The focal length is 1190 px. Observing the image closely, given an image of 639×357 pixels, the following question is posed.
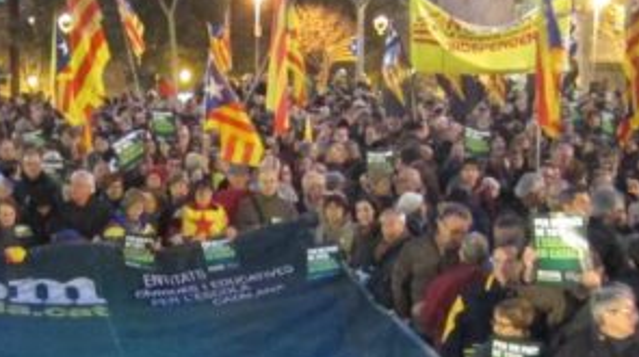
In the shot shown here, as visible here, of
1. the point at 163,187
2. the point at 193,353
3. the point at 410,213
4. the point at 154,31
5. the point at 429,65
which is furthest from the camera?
the point at 154,31

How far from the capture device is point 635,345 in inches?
252

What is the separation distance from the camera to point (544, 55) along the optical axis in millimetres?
12101

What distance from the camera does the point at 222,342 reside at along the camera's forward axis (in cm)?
845

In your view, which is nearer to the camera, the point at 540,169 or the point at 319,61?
the point at 540,169

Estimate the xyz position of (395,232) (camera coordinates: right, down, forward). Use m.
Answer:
(0.59, 0.42, 9.54)

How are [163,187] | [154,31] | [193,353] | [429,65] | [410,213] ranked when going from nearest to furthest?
[193,353], [410,213], [163,187], [429,65], [154,31]

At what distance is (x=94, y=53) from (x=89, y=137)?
317cm

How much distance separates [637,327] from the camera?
6602 millimetres

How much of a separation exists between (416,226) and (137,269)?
2.51 m

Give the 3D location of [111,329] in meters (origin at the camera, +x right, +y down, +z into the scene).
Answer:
(-1.52, 1.11, 8.66)

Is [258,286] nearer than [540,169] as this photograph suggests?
Yes

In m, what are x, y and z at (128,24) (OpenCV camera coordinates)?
(-3.31, -2.67, 20.46)

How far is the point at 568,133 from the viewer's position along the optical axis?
18644 millimetres

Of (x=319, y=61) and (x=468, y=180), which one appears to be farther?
(x=319, y=61)

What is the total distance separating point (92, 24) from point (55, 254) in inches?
162

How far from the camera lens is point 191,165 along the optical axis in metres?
12.9

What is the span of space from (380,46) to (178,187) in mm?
41989

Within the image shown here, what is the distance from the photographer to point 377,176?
40.1ft

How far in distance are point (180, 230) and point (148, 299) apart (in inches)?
86.1

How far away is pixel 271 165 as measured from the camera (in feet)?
39.4

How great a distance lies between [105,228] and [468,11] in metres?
45.6

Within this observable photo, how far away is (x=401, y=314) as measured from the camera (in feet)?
29.4
